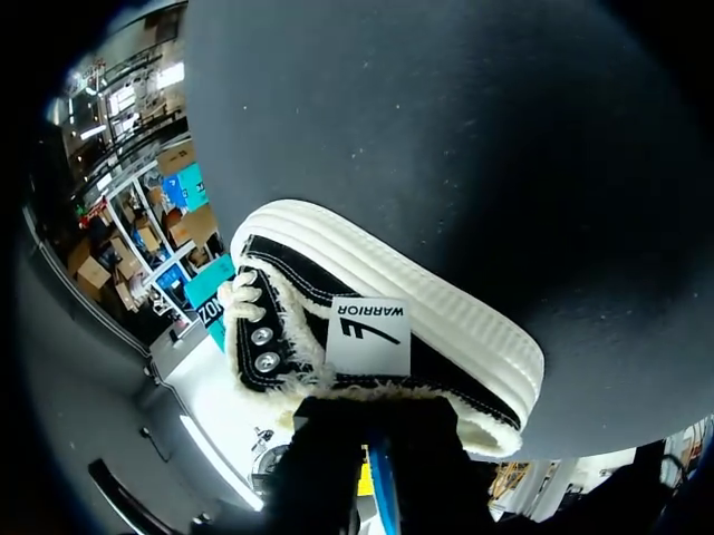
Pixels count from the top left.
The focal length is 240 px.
> Distance of the spot at pixel column 437, row 253 from the lens?
A. 158 millimetres B. 109 millimetres
B
> Tell me the distance from the viewpoint to the shoe at column 369, row 323.
A. 104 millimetres B. 147 millimetres
A
> distance from camera to the spot at pixel column 285, row 418?
A. 85 millimetres B. 176 millimetres
A
> Which sits in front relative to the camera, the spot at pixel column 397, row 305 or the spot at pixel column 201, row 433?
A. the spot at pixel column 201, row 433 B. the spot at pixel column 397, row 305
B
> Please determine whether the spot at pixel column 543, row 387 is closer to the camera than the spot at pixel column 551, row 321.
A. No B. Yes
A
> How far away from the viewer does the spot at pixel column 224, row 417 sit?
A. 6106 millimetres B. 3941 millimetres C. 1642 millimetres D. 2544 millimetres
D
> What is the distance between the shoe at column 369, row 323 and the spot at pixel column 224, row 417, measured point to point?
A. 2216 millimetres B. 3806 millimetres
B
> What's the length of the vector from the spot at pixel column 437, row 253 to the spot at pixel column 285, row 418?
A. 48 millimetres B. 104 millimetres
B
